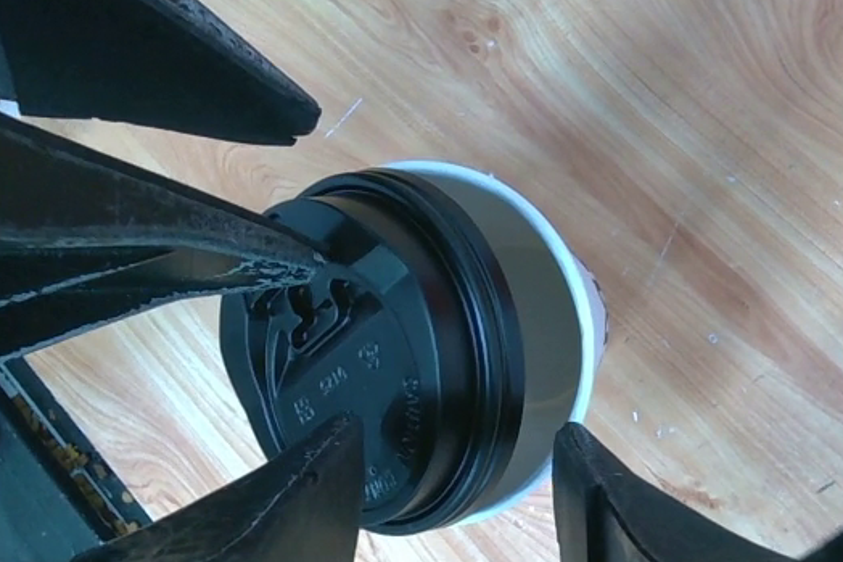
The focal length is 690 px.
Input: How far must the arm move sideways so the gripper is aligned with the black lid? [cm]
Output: 1.5 centimeters left
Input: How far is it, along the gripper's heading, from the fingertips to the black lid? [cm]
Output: 1.2 centimeters
